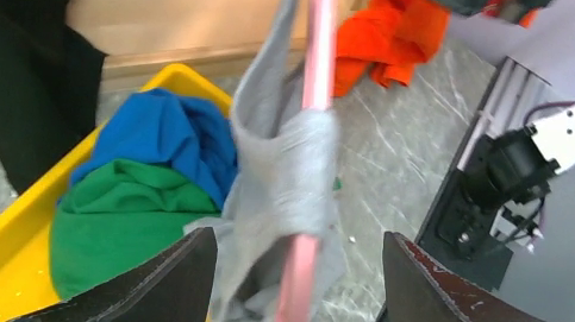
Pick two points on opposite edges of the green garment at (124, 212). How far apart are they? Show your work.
True size ≈ 15.1 cm
Endpoints: (50, 260), (182, 175)
Size in the image = √((182 − 50)² + (260 − 175)²) = 157 px
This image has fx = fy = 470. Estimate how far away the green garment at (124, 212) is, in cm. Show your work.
Depth = focal length × true size / size in the image = 470 × 15.1 / 157 = 45.2 cm
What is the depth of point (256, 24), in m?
0.68
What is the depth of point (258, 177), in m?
0.20
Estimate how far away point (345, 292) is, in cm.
55.8
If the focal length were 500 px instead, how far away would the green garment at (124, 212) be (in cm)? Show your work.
Depth = focal length × true size / size in the image = 500 × 15.1 / 157 = 48.1 cm
